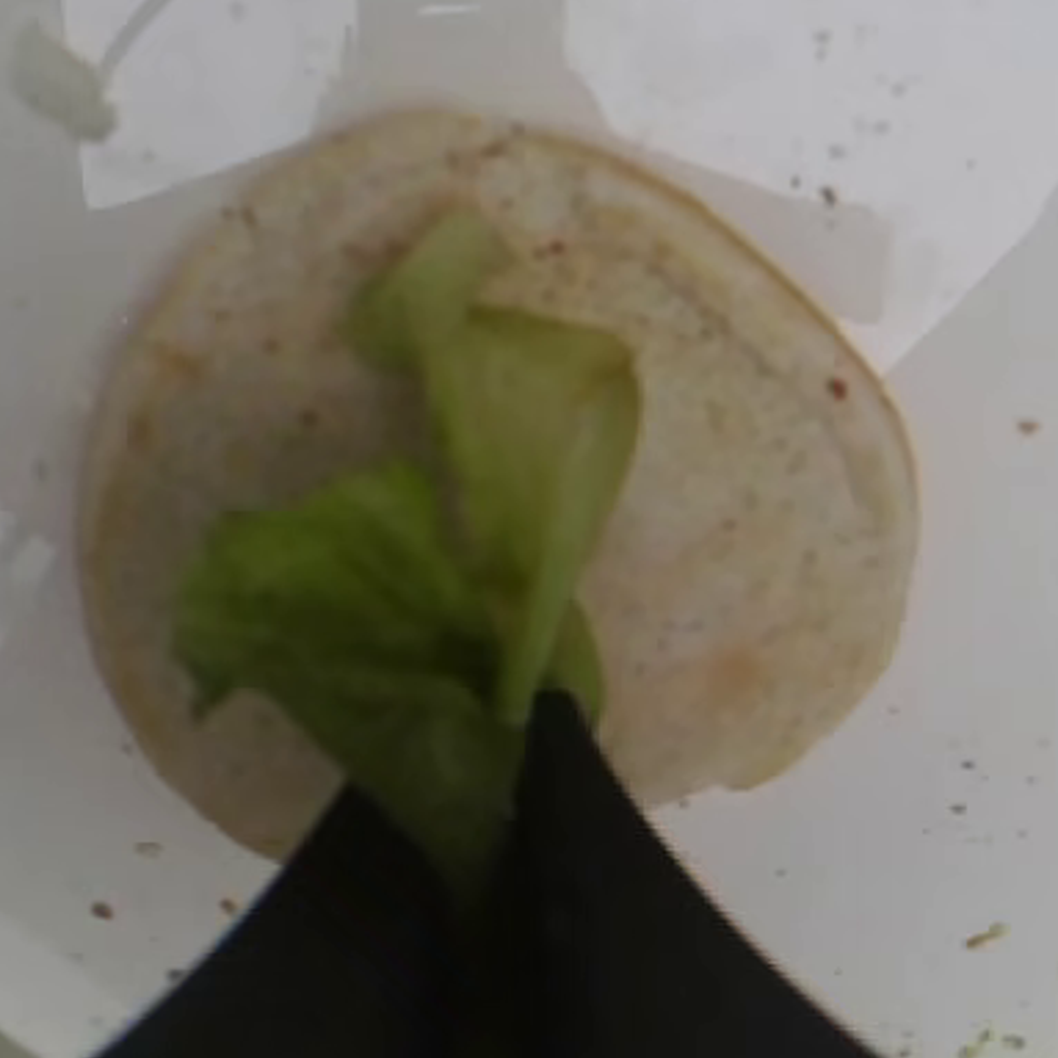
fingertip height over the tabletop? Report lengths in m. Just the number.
0.043
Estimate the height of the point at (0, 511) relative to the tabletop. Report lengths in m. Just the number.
0.000
